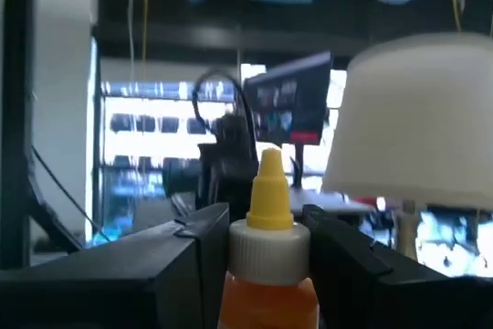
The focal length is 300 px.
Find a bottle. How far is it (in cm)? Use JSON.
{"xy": [268, 301], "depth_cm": 9.3}
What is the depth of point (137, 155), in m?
3.239
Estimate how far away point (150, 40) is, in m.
3.170
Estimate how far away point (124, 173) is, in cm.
325.1
